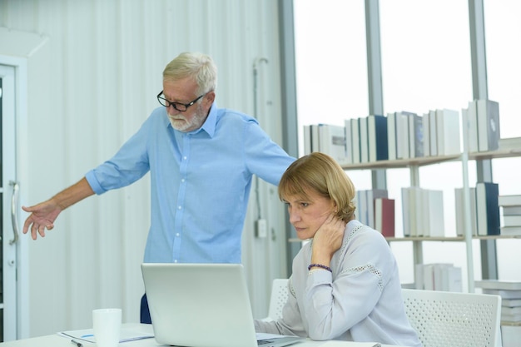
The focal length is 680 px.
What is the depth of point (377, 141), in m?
3.795
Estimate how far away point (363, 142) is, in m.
3.824
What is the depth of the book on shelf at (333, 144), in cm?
395.5
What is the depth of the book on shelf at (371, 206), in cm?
384.2
